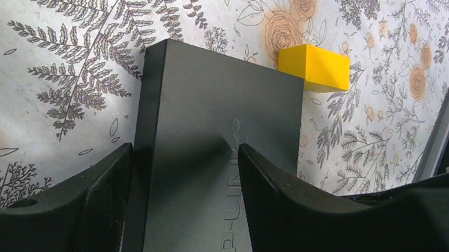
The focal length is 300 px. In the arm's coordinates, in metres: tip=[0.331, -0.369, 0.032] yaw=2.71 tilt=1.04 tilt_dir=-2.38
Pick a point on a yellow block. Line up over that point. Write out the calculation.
Yellow block: at (306, 61)
Going straight down, the gripper lands at: (187, 146)
Offset right in the picture ≈ 0.086 m
Offset up in the picture ≈ 0.052 m
Picture right, in the arm's axes = (cos(yaw), sin(yaw)) = (cos(2.71), sin(2.71)) = (-0.908, 0.418)
Picture up, in the arm's axes = (-sin(yaw), cos(yaw)) = (-0.418, -0.908)
Move = offset right · picture right + offset up · picture up = 0.086 · (-0.908, 0.418) + 0.052 · (-0.418, -0.908) = (-0.100, -0.011) m
Target = tip + move = (0.331, -0.369) + (-0.100, -0.011) = (0.231, -0.380) m
Distance to move = √((-0.100)² + (-0.011)²) = 0.101 m
Lined up before moving (within 0.02 m)? 0.101 ≥ 0.02, so no
